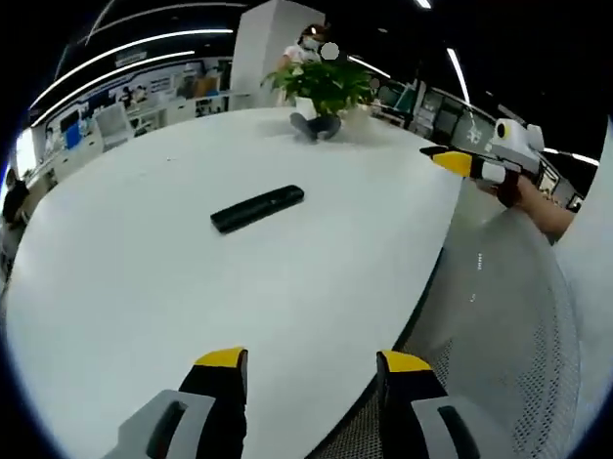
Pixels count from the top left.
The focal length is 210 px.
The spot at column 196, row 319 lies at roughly 0.171 meters from the camera.
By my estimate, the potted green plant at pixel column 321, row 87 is 0.558 meters from the camera.
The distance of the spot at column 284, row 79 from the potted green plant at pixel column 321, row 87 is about 0.128 meters.
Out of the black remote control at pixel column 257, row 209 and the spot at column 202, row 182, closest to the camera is the black remote control at pixel column 257, row 209.
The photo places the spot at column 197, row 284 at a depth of 0.202 meters.
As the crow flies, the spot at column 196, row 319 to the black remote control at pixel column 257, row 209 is 0.174 meters.
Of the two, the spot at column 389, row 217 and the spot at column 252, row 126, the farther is the spot at column 252, row 126.
